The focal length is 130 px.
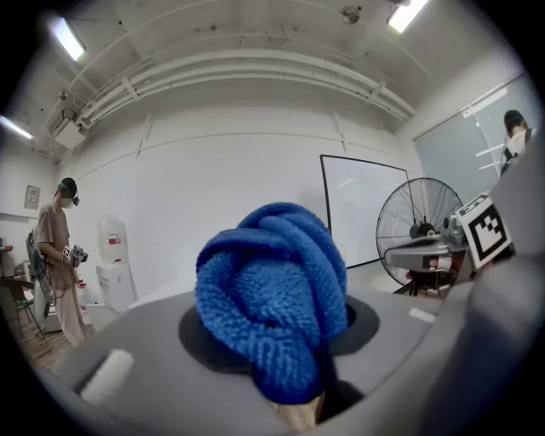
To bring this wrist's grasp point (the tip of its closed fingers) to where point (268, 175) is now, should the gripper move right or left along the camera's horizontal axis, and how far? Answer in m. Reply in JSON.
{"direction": "left", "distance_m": 0.061}

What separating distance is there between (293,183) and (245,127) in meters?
0.80

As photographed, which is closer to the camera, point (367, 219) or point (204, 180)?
point (367, 219)

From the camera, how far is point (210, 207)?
1066 mm

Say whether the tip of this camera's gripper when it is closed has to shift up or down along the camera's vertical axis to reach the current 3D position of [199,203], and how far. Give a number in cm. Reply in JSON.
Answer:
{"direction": "up", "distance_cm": 16.9}

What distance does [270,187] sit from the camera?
1149mm

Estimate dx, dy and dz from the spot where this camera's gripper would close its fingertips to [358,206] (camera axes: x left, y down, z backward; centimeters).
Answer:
(-65.5, -13.4, -78.9)

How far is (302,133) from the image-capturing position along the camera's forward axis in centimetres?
125.7

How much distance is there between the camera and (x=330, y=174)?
0.90 metres

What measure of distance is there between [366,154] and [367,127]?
1.906 ft

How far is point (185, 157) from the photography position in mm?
1075

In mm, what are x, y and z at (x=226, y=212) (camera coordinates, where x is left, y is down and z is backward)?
(422, -37, -1080)

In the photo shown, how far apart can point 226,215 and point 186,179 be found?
0.55 metres

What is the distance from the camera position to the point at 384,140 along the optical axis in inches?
57.64

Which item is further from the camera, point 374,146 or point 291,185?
point 374,146

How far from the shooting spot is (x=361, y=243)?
0.87m

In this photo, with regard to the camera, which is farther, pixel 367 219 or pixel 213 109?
pixel 213 109

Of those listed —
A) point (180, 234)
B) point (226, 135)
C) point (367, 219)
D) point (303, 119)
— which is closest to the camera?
point (367, 219)

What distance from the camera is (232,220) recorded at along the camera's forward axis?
1081 millimetres

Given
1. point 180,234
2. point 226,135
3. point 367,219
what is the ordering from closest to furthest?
point 367,219, point 180,234, point 226,135

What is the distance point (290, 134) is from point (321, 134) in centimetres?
37.8

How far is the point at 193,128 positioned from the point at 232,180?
2.738 ft

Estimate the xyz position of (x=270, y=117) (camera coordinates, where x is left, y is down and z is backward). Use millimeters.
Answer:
(45, -1113, -1232)

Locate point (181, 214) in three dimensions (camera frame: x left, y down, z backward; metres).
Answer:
(0.847, -0.023, -1.025)

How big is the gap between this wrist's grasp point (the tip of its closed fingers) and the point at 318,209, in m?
1.16

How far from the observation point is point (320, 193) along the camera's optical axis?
120.5 centimetres

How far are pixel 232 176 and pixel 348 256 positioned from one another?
1173 mm
